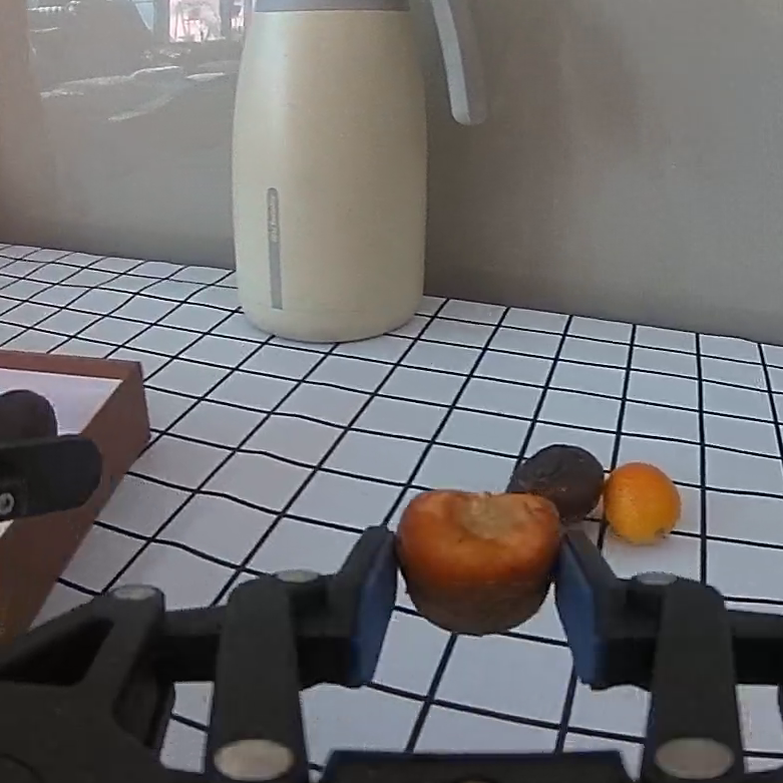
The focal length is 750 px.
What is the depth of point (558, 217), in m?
0.560
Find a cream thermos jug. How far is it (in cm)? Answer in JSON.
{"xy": [331, 121], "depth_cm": 43.3}
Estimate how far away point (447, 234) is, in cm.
58.8
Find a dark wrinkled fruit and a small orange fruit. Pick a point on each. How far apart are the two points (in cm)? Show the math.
Dark wrinkled fruit: at (564, 474), depth ≈ 32.0 cm
Small orange fruit: at (643, 501), depth ≈ 31.1 cm
Gap in the image plane ≈ 3.5 cm
Depth gap = 32.0 - 31.1 = 0.9 cm
Total distance = sqrt(gap in the image plane^2 + depth gap^2) = sqrt(3.5^2 + 0.9^2) = 3.6 cm
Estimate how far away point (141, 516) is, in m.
0.322
